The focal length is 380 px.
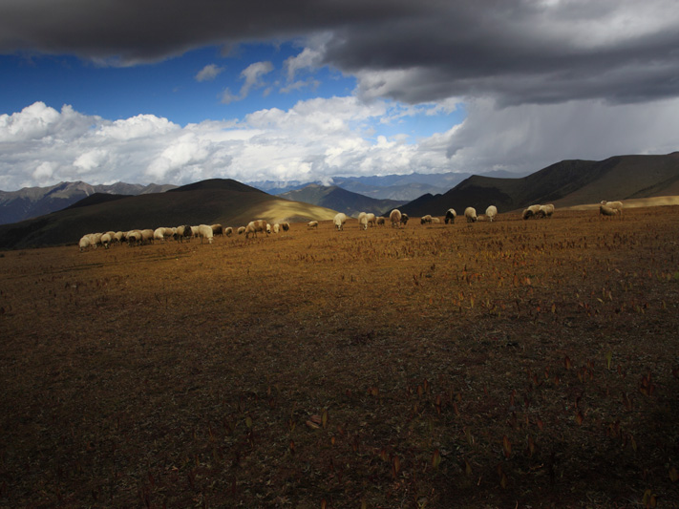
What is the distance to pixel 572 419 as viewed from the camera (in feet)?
16.9

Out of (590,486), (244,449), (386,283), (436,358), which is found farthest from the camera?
(386,283)

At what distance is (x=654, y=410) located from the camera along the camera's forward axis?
506 cm

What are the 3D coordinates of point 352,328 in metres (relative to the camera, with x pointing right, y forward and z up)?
(0.34, 9.54, -1.85)

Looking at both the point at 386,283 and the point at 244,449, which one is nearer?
the point at 244,449

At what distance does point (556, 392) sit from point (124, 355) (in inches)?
354

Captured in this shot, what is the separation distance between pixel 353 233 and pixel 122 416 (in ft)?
108

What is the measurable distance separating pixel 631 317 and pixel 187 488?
9168mm

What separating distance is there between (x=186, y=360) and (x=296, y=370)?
2682mm

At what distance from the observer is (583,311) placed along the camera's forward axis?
904 cm

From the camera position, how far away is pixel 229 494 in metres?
4.50

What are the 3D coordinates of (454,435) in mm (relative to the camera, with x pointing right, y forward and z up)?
(1546, 5110, -2450)

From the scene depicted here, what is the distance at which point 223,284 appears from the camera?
16168 millimetres

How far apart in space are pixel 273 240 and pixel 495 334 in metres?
30.9

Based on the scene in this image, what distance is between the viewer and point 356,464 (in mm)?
4785

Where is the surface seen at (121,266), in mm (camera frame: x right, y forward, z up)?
(-13611, 23887, -795)

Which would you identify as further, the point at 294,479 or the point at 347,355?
the point at 347,355

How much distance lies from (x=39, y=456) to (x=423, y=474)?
215 inches

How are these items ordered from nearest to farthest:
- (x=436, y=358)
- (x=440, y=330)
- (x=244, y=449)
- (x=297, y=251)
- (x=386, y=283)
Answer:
(x=244, y=449) → (x=436, y=358) → (x=440, y=330) → (x=386, y=283) → (x=297, y=251)

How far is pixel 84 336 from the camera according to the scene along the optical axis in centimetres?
1055

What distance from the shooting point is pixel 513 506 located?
3.91 meters

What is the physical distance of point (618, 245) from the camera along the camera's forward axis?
56.7ft

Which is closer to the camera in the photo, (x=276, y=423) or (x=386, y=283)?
(x=276, y=423)
